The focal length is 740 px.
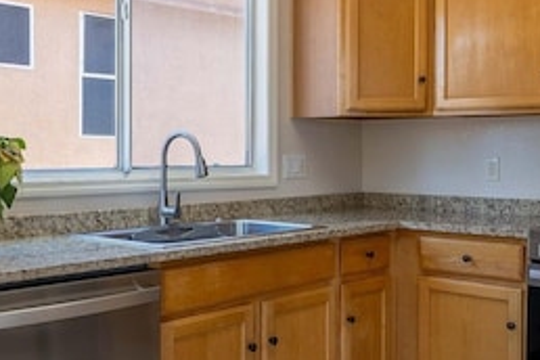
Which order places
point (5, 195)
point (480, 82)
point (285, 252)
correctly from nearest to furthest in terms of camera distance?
point (5, 195) < point (285, 252) < point (480, 82)

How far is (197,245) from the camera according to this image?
2350 mm

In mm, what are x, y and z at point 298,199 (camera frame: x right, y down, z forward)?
(134, 94, 3540)

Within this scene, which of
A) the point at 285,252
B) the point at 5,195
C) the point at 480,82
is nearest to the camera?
the point at 5,195

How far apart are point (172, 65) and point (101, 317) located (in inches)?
54.1

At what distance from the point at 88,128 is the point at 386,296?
55.8 inches

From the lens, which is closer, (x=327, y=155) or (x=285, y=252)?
(x=285, y=252)

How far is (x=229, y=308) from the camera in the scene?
8.07 ft

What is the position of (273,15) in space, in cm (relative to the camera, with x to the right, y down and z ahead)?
(1, -76, 340)

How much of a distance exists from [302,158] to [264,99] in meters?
0.37

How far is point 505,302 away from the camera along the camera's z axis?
286 cm

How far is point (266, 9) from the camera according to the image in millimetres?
3391

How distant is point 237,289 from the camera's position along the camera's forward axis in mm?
2482

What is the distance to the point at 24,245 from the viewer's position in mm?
2291

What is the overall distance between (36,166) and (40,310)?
0.88m

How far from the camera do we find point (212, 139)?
3.29m

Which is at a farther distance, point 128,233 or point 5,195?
point 128,233

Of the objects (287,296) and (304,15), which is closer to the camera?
(287,296)

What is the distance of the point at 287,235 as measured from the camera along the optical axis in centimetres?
264

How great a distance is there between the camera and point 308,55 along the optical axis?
3.44m

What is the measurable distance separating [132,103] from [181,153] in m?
0.32

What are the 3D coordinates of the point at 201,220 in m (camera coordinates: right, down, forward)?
(-0.28, 0.17, 3.04)

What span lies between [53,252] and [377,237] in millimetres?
1437
